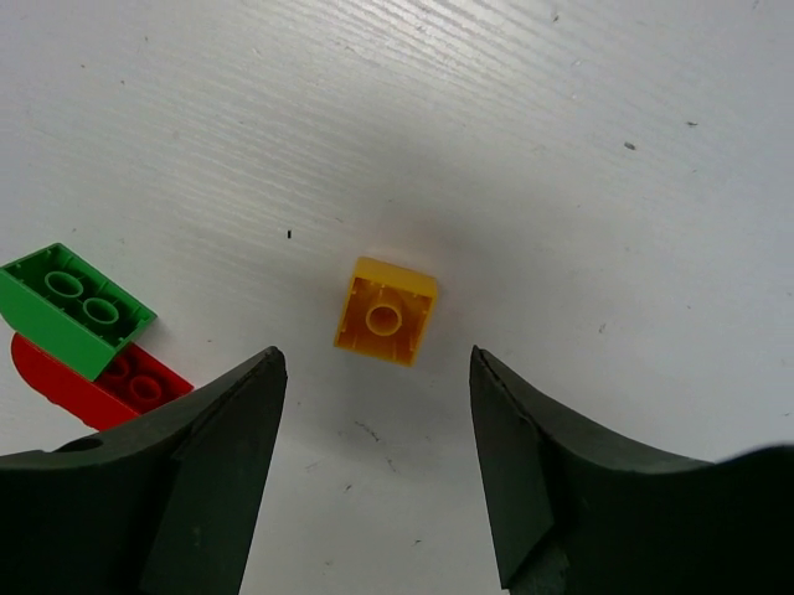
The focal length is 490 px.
To keep away from the red lego brick @ 137,383, should the gripper head left or head right? right
Would you say the green wedge brick @ 58,303 sits to the left of the gripper? yep
